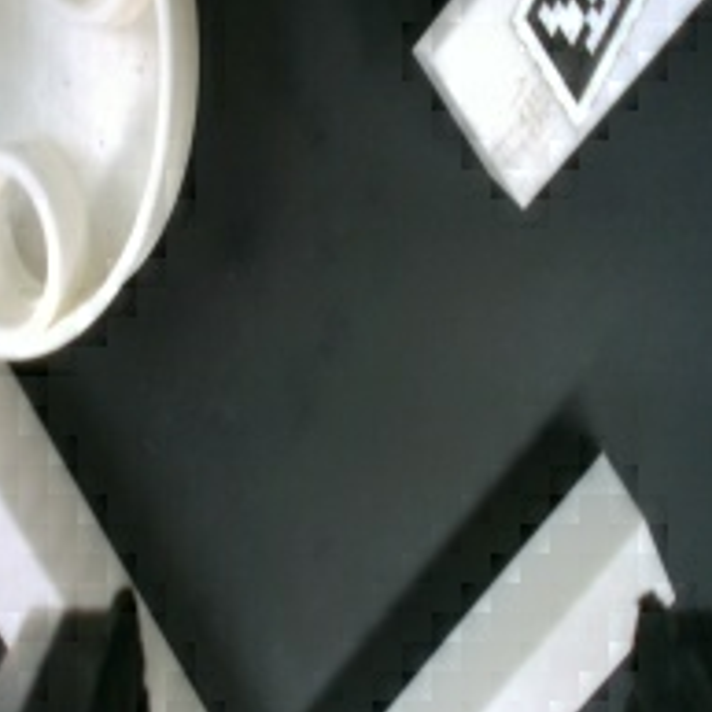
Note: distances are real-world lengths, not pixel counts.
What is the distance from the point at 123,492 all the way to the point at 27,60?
0.09 metres

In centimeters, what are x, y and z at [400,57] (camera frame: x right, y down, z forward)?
(1.4, -5.4, 18.7)

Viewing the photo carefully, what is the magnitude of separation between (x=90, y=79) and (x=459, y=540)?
0.15 meters

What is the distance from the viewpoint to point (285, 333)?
0.20 m

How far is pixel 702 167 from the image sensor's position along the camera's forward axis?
19.7 cm

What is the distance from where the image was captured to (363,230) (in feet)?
0.64

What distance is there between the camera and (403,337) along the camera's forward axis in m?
0.20

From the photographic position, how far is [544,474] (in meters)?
0.21

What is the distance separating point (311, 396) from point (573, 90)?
0.10 meters

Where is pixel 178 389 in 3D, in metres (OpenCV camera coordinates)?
(-0.062, 0.007, 0.203)

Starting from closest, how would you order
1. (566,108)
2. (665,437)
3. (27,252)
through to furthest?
(566,108) < (27,252) < (665,437)

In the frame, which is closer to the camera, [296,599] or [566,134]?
[566,134]

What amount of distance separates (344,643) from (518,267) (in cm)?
10.1

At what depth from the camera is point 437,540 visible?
21.7 centimetres

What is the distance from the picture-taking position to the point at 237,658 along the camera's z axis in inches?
8.72

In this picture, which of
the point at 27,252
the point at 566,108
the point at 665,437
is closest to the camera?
the point at 566,108

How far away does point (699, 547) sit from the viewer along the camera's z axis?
223 millimetres

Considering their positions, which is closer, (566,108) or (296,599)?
(566,108)

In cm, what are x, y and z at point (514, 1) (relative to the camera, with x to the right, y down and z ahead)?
(4.1, -5.2, 15.2)

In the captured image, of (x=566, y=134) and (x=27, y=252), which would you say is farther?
(x=27, y=252)

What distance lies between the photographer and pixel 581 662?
19.2 centimetres

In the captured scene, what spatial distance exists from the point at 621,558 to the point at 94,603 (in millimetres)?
171

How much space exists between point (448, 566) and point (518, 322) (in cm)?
5.7
